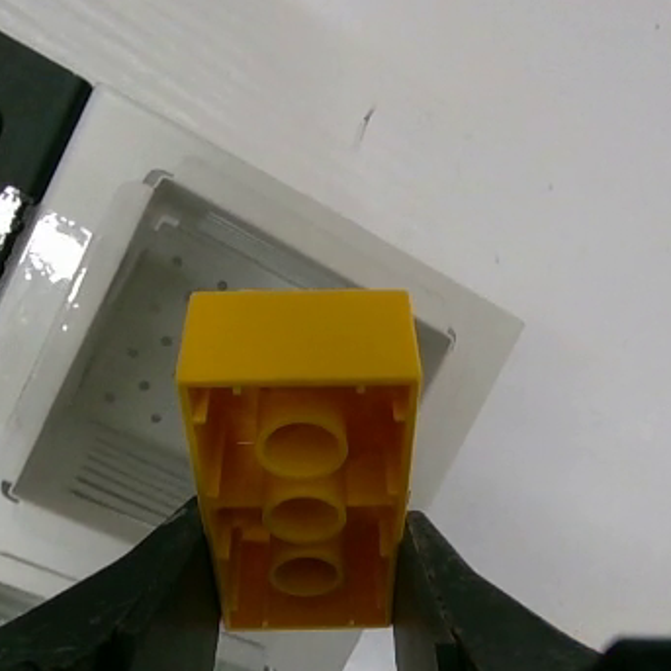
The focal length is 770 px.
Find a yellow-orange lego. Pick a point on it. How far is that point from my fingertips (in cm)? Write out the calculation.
Where the fingertips would meet: at (307, 521), depth ~ 14.9 cm
Yellow-orange lego: at (296, 380), depth ~ 10.0 cm
Forward = object depth - fingertip depth = 10.0 - 14.9 = -4.9 cm
Right of the fingertips ~ 0.1 cm
Down from the fingertips ~ -2.4 cm
Distance = sqrt(forward**2 + right**2 + down**2) = sqrt((-4.9)**2 + 0.1**2 + (-2.4)**2) = 5.5 cm
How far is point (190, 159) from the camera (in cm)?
15.7
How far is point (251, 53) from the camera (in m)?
0.275
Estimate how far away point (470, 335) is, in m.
0.178
